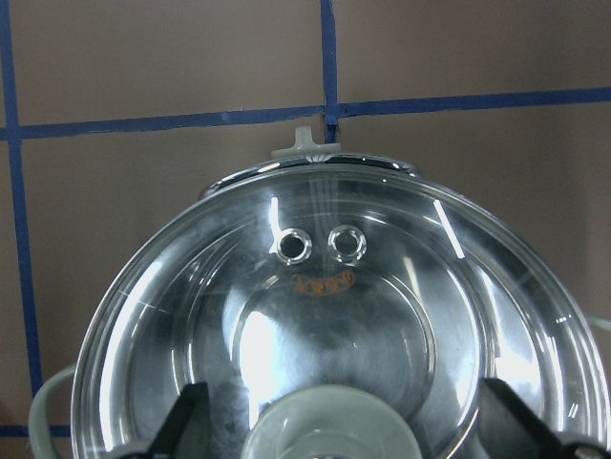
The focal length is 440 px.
Is the lid located at (340, 270) beyond where the jaws end up after a 61 mm advance along their pointing direction? Format: JSON
Answer: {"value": true}
Gripper pointing at the lid located at (340, 270) with under 30 mm of offset from its axis? Format: JSON
Answer: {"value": true}
